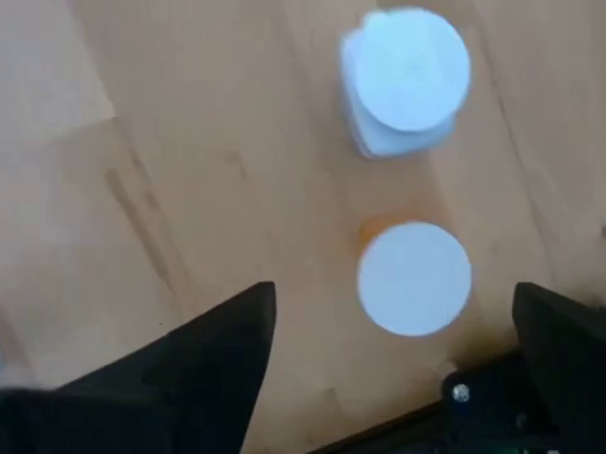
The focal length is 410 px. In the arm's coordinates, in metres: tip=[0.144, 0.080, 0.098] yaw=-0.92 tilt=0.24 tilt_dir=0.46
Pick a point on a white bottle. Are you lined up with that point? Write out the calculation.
White bottle: at (405, 77)
Going straight down, the gripper lands at: (386, 258)
Gap right in the image ≈ 0.004 m
Gap up in the image ≈ 0.063 m
Image right, in the arm's axes = (cos(yaw), sin(yaw)) = (cos(-0.92), sin(-0.92)) = (0.606, -0.796)
Image up, in the arm's axes = (-sin(yaw), cos(yaw)) = (0.796, 0.606)
Move = gap right × image right + gap up × image up = 0.004 × (0.606, -0.796) + 0.063 × (0.796, 0.606) = (0.053, 0.035) m
Goal = tip + move = (0.144, 0.080) + (0.053, 0.035) = (0.197, 0.115) m
Distance to move = √(0.053² + 0.035²) = 0.064 m
Lined up (within 0.02 m)? 0.064 ≥ 0.02, so no
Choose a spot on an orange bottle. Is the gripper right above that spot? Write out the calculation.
Orange bottle: at (415, 278)
Going straight down, the gripper lands at: (386, 258)
Gap right in the image ≈ 0.011 m
Gap up in the image ≈ -0.007 m
Image right, in the arm's axes = (cos(yaw), sin(yaw)) = (cos(-0.92), sin(-0.92)) = (0.606, -0.796)
Image up, in the arm's axes = (-sin(yaw), cos(yaw)) = (0.796, 0.606)
Move = gap right × image right + gap up × image up = 0.011 × (0.606, -0.796) + (-0.007) × (0.796, 0.606) = (0.001, -0.013) m
Goal = tip + move = (0.144, 0.080) + (0.001, -0.013) = (0.145, 0.067) m
Distance to move = √(0.001² + (-0.013)²) = 0.013 m
Lined up (within 0.02 m)? 0.013 < 0.02, so yes
